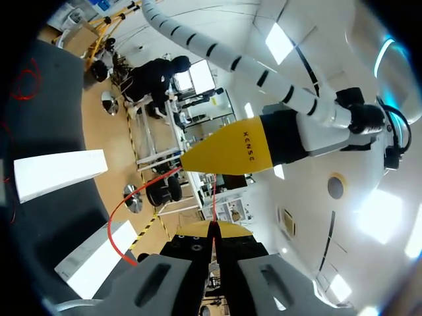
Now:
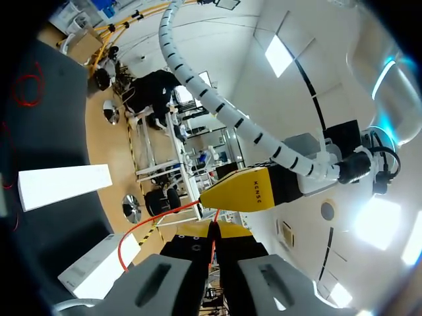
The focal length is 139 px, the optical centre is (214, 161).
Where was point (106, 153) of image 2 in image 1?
[105, 143]
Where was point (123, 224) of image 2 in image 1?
[124, 213]
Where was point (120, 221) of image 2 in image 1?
[121, 211]
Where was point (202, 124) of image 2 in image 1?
[203, 112]
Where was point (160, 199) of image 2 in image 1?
[161, 188]
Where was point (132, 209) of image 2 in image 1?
[133, 199]
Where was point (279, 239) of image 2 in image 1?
[280, 228]
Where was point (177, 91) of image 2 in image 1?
[176, 79]
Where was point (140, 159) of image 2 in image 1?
[141, 148]
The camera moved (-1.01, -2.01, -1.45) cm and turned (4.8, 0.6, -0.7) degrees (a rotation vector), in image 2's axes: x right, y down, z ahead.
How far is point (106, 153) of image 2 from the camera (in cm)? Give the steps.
Same point in image 1: (105, 143)
Lens distortion: too large to triangulate
Depth by eye ≈ 124.5 cm
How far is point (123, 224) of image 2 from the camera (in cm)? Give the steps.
Same point in image 1: (124, 213)
Lens distortion: too large to triangulate
Depth by eye ≈ 118.2 cm
